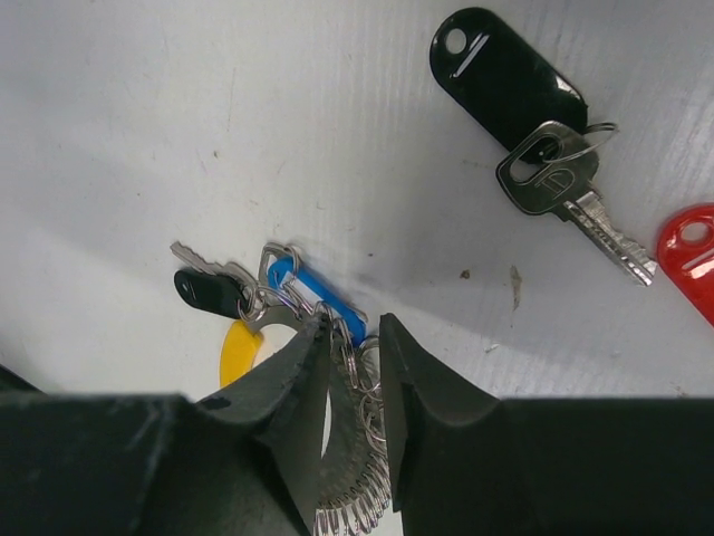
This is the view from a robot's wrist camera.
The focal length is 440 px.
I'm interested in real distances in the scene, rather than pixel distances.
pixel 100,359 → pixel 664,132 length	0.34 m.
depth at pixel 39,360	0.36 m.
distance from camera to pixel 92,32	0.18 m.
